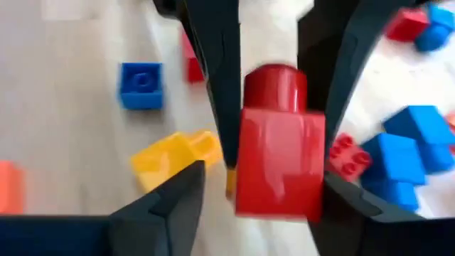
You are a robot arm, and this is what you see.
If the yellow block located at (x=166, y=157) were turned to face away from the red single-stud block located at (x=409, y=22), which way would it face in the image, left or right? Left.
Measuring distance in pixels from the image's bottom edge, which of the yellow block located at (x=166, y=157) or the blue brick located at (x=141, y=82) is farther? The blue brick.
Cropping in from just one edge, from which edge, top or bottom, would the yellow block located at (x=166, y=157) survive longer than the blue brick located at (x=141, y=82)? Top.
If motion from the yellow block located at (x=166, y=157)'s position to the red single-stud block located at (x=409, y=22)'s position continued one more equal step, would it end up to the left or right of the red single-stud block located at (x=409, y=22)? Right.
